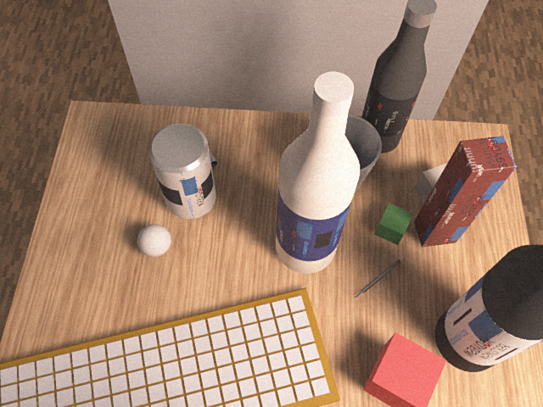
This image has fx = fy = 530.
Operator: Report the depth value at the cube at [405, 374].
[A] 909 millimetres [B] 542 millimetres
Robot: B
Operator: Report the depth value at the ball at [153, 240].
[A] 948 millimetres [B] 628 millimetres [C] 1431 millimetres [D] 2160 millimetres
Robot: B
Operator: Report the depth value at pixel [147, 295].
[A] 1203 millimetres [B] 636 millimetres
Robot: B
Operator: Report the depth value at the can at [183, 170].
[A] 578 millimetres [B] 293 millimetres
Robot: A
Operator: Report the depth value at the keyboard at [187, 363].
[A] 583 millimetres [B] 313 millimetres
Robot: A
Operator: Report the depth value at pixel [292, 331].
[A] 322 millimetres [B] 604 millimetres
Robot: B
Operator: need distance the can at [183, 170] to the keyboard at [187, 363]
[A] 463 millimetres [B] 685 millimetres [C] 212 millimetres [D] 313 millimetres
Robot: C
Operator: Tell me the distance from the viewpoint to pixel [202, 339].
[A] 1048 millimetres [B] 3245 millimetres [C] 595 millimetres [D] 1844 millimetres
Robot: C
